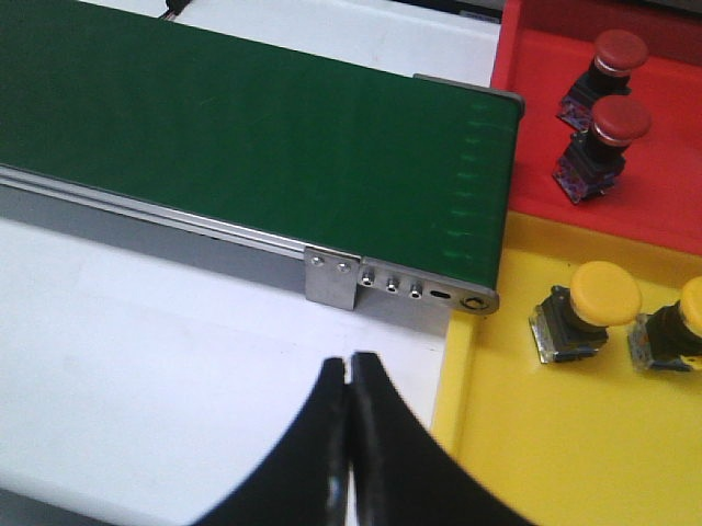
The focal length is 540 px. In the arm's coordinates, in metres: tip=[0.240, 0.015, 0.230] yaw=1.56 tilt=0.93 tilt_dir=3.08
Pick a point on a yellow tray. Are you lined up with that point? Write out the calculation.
Yellow tray: pixel (590, 441)
Going straight down, the gripper lands at: (338, 519)
Offset right in the image ≈ 0.150 m
Offset up in the image ≈ 0.041 m
Image right, in the arm's axes = (cos(yaw), sin(yaw)) = (cos(1.56), sin(1.56)) = (0.011, 1.000)
Image up, in the arm's axes = (-sin(yaw), cos(yaw)) = (-1.000, 0.011)
Move = offset right × image right + offset up × image up = 0.150 × (0.011, 1.000) + 0.041 × (-1.000, 0.011) = (-0.039, 0.150) m
New position = tip + move = (0.240, 0.015) + (-0.039, 0.150) = (0.201, 0.165) m
Length of the move = √((-0.039)² + 0.150²) = 0.155 m
Lined up (within 0.02 m)? 0.155 ≥ 0.02, so no
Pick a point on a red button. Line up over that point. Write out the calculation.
Red button: pixel (620, 48)
Going straight down, the gripper lands at: (338, 519)
Offset right in the image ≈ 0.198 m
Offset up in the image ≈ 0.289 m
Image right, in the arm's axes = (cos(yaw), sin(yaw)) = (cos(1.56), sin(1.56)) = (0.011, 1.000)
Image up, in the arm's axes = (-sin(yaw), cos(yaw)) = (-1.000, 0.011)
Move = offset right × image right + offset up × image up = 0.198 × (0.011, 1.000) + 0.289 × (-1.000, 0.011) = (-0.287, 0.201) m
New position = tip + move = (0.240, 0.015) + (-0.287, 0.201) = (-0.047, 0.216) m
Length of the move = √((-0.287)² + 0.201²) = 0.350 m
Lined up before the move (within 0.02 m)? 0.350 ≥ 0.02, so no
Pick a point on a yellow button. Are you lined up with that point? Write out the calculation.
Yellow button: pixel (606, 295)
Going straight down, the gripper lands at: (338, 519)
Offset right in the image ≈ 0.140 m
Offset up in the image ≈ 0.098 m
Image right, in the arm's axes = (cos(yaw), sin(yaw)) = (cos(1.56), sin(1.56)) = (0.011, 1.000)
Image up, in the arm's axes = (-sin(yaw), cos(yaw)) = (-1.000, 0.011)
Move = offset right × image right + offset up × image up = 0.140 × (0.011, 1.000) + 0.098 × (-1.000, 0.011) = (-0.096, 0.141) m
New position = tip + move = (0.240, 0.015) + (-0.096, 0.141) = (0.144, 0.156) m
Length of the move = √((-0.096)² + 0.141²) = 0.171 m
Lined up (within 0.02 m)? 0.171 ≥ 0.02, so no
